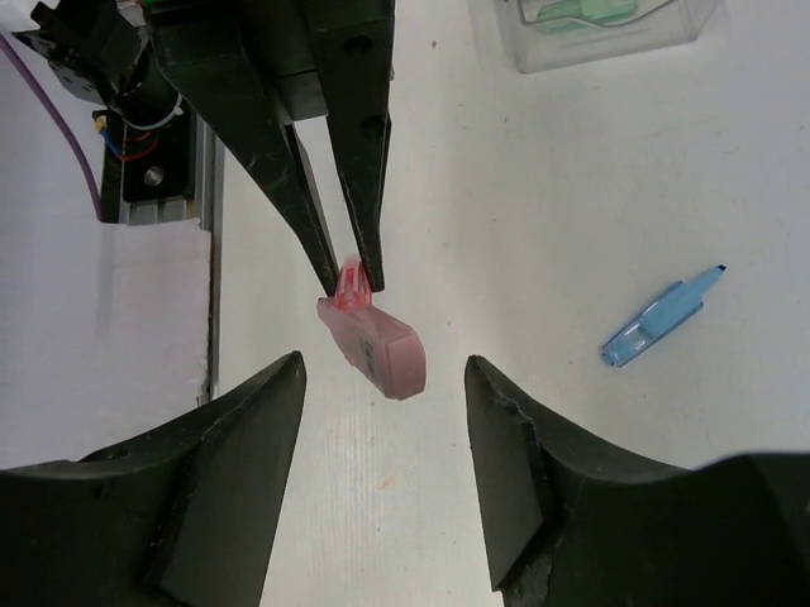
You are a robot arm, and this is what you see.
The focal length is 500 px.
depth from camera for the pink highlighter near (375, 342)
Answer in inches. 5.4 inches
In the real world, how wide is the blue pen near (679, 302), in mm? 25 millimetres
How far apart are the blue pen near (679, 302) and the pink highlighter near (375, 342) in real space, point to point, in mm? 317 millimetres
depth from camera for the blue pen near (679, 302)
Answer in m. 0.371 metres
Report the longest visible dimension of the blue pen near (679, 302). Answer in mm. 118 millimetres
